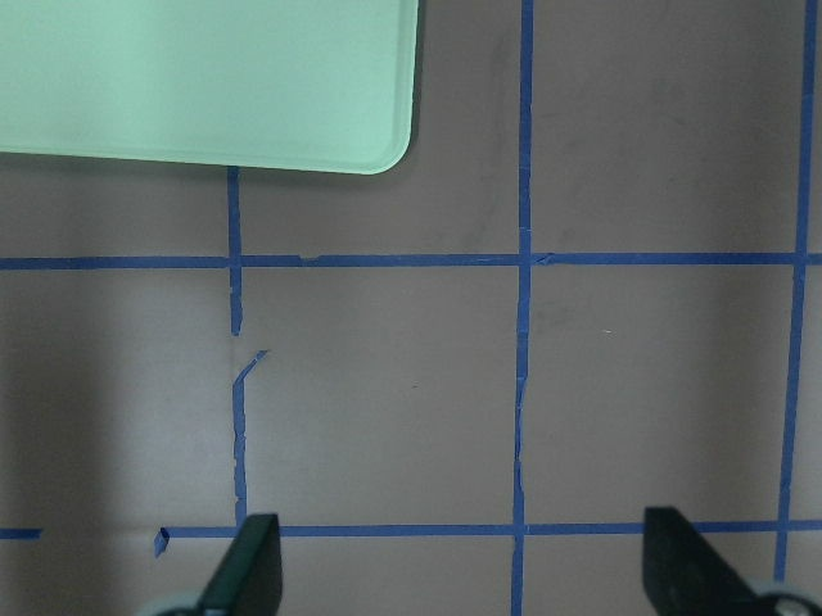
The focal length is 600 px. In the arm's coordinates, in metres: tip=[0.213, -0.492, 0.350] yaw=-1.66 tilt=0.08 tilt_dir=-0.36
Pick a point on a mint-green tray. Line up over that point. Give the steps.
Mint-green tray: at (287, 84)
Going straight down, the gripper lands at: (423, 366)
Gap right in the image: about -0.105 m
Gap up in the image: about 0.230 m
Image right, in the arm's axes = (cos(yaw), sin(yaw)) = (cos(-1.66), sin(-1.66)) = (-0.089, -0.996)
Image up, in the arm's axes = (-sin(yaw), cos(yaw)) = (0.996, -0.089)
Move = gap right * image right + gap up * image up = -0.105 * (-0.089, -0.996) + 0.230 * (0.996, -0.089) = (0.238, 0.084) m
Goal = tip + move = (0.213, -0.492) + (0.238, 0.084) = (0.451, -0.408) m
Distance to move = sqrt(0.238^2 + 0.084^2) = 0.252 m
Lined up already (within 0.02 m)? 0.252 >= 0.02, so no
